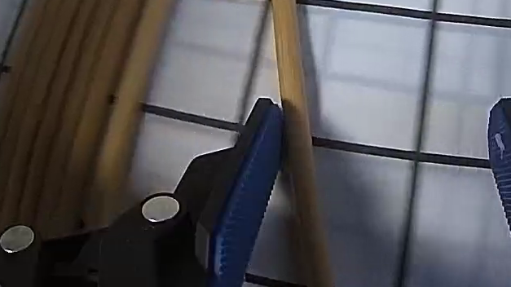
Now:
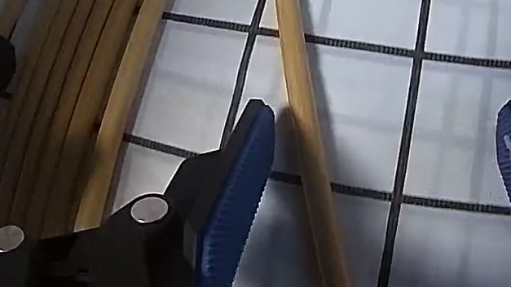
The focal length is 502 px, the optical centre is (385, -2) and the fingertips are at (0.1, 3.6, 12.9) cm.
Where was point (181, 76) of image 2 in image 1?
[197, 45]
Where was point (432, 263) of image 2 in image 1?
[453, 229]
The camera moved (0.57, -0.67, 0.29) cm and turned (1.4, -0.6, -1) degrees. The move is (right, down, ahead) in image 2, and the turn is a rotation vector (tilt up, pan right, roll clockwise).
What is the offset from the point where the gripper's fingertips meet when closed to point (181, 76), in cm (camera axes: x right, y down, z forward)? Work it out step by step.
Match in image 1: (197, 45)
Lens distortion: too large to triangulate
Estimated depth: about 13.4 cm
Right of the camera: about -5.8 cm
Down from the camera: about 2.2 cm
From the fingertips = (right, down, depth) - fingertips = (-5.8, 2.2, 13.4) - (0.1, 3.6, 12.9) = (-5.9, -1.4, 0.5) cm
Is that point where the fingertips would close? no
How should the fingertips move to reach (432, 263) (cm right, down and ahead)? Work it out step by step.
Match in image 1: (453, 229)
Lens distortion: too large to triangulate
Estimated depth: about 11.0 cm
Right of the camera: about 1.1 cm
Down from the camera: about 6.5 cm
From the fingertips = (right, down, depth) - fingertips = (1.1, 6.5, 11.0) - (0.1, 3.6, 12.9) = (1.0, 2.9, -1.9) cm
Is that point where the fingertips would close? no
